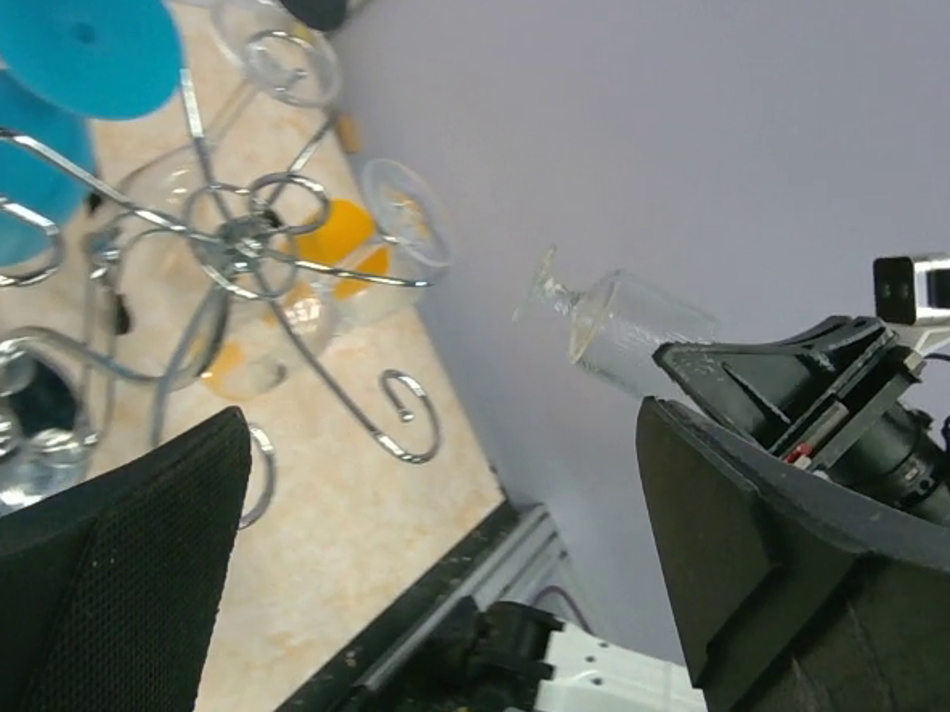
1. left or right of the jaws: the blue disc located at (69, 13)
Reply in plain English.
To grasp the blue disc located at (69, 13), the jaws have to slide left.
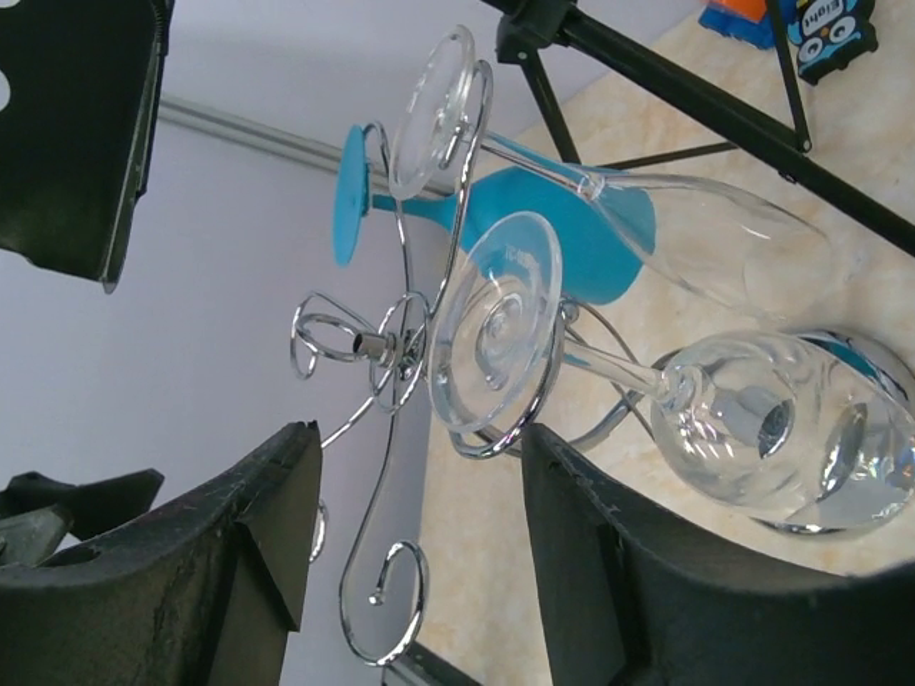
2. left or right of the jaws: the blue disc located at (350, 206)
Reply in plain English.
To grasp the blue disc located at (350, 206), the jaws have to slide left.
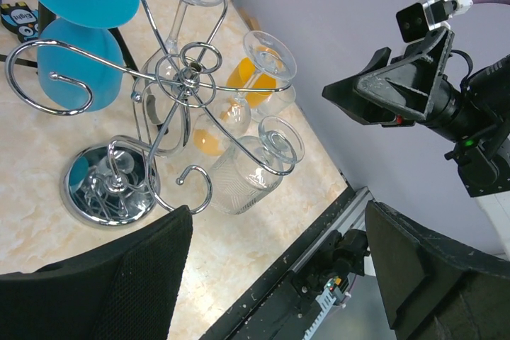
3. left or right of the jaws: the rack located at (101, 203)
Reply in plain English.
To grasp the rack located at (101, 203), the jaws have to slide left.
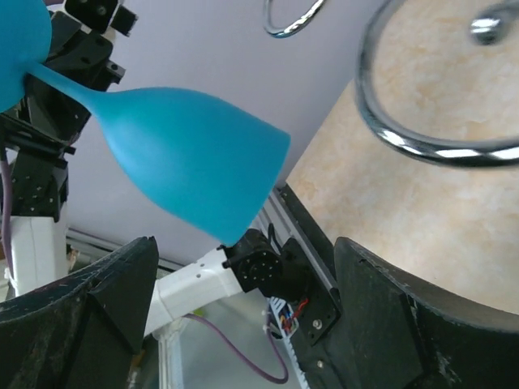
4. left or right of the jaws: the blue disc located at (7, 40)
Reply in plain English.
To grasp the blue disc located at (7, 40), the jaws have to slide left.
